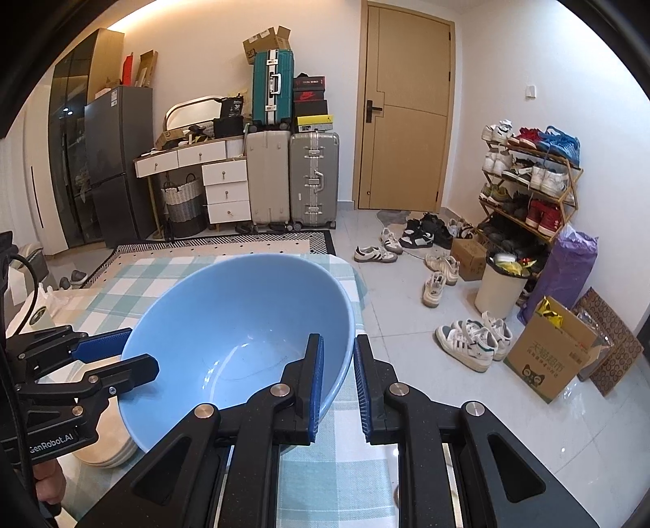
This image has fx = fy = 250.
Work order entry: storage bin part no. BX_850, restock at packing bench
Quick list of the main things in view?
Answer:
Bowl, tablecloth, suitcases, drawers, fridge, door, shoe rack, shoes, cardboard boxes
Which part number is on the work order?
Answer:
BX_850
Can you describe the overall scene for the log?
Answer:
A gripper-mounted view of a room, with a large bowl on a checkered tablecloth in the foreground. Behind it are a closed door, stacked suitcases, a white dressing table with drawers and a dark fridge. Shoes fill a rack on the right and are scattered over the tiled floor near some cardboard boxes.
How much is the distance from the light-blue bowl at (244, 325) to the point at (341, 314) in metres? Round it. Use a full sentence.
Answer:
The real-world distance between the light-blue bowl at (244, 325) and the point at (341, 314) is approximately 0.11 m.
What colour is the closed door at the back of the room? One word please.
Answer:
Tan
